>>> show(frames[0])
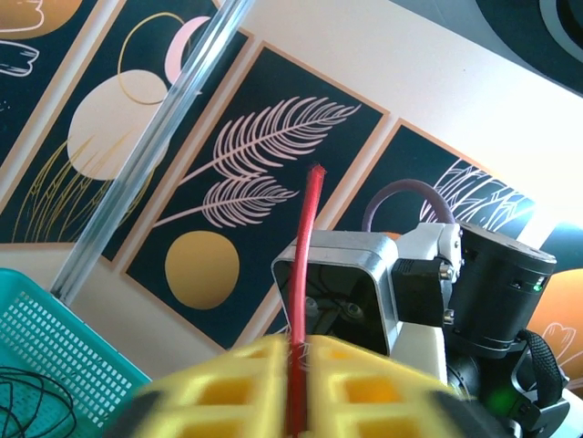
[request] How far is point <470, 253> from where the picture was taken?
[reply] 7.7 inches.
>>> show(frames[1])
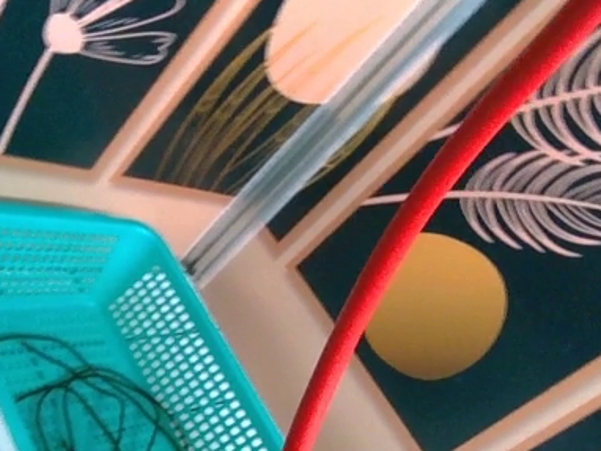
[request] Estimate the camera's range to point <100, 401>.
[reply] 22.8 inches.
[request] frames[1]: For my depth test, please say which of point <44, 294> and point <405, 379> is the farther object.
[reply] Point <405, 379>.
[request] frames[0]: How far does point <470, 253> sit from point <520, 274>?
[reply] 1.0 inches.
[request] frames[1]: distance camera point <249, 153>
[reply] 31.6 inches.
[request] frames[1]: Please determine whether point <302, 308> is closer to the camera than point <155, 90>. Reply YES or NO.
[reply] NO.
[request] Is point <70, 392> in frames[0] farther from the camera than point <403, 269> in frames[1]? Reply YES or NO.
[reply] NO.
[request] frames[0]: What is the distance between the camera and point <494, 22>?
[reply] 79.9 inches.
